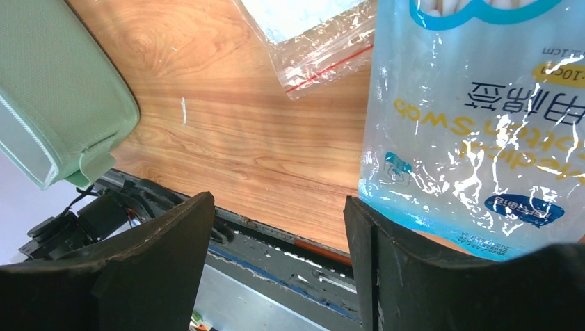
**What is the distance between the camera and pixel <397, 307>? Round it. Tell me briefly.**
Maybe 3 inches.

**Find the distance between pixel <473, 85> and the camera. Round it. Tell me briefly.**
Approximately 4 inches.

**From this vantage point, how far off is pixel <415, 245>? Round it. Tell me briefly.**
It's about 3 inches away.

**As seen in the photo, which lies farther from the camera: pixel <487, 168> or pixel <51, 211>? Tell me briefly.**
Pixel <51, 211> is farther.

